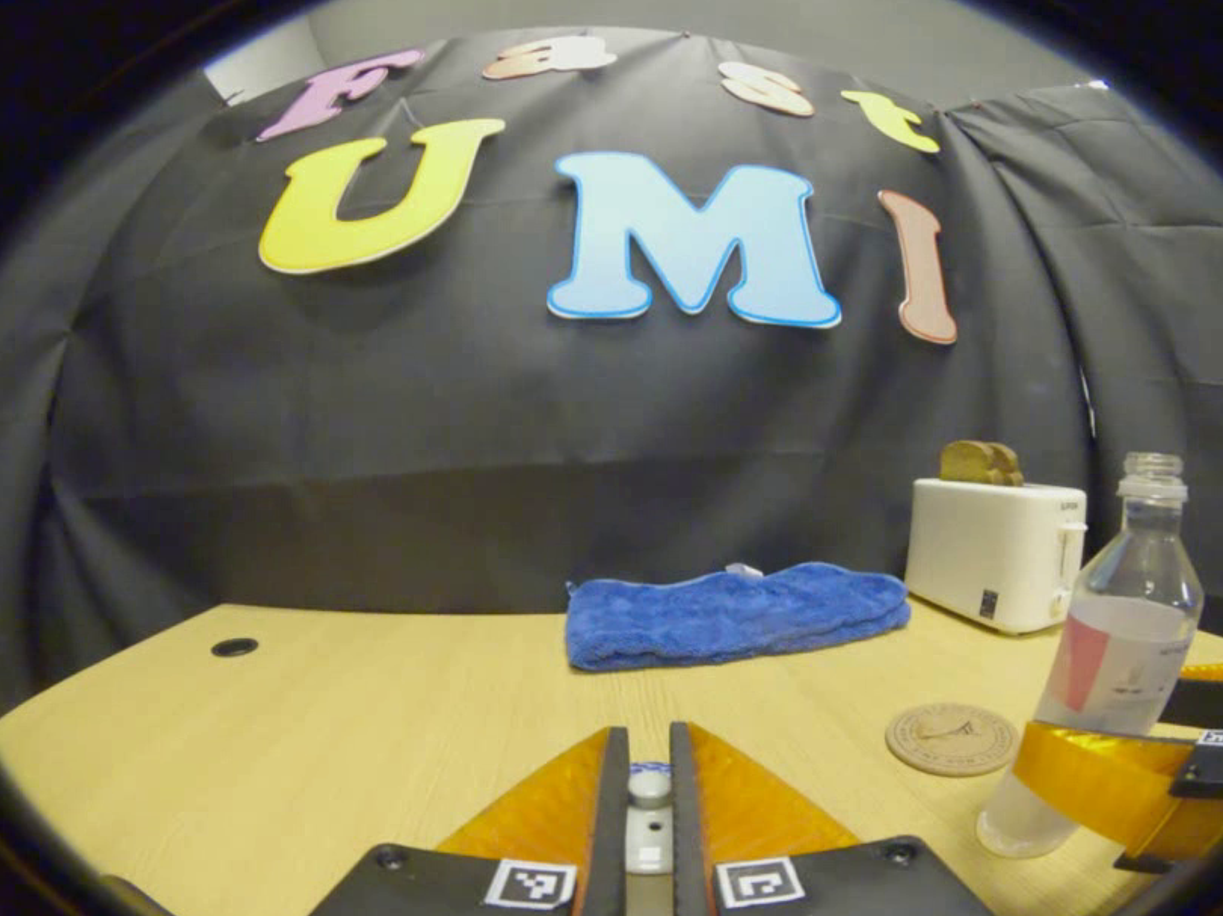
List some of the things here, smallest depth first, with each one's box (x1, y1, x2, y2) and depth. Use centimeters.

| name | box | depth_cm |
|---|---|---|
| round wooden coaster | [886, 703, 1018, 777] | 23.5 |
| white toaster | [904, 478, 1087, 634] | 40.7 |
| blue towel | [565, 563, 910, 672] | 47.6 |
| blue letter M | [548, 152, 841, 327] | 53.9 |

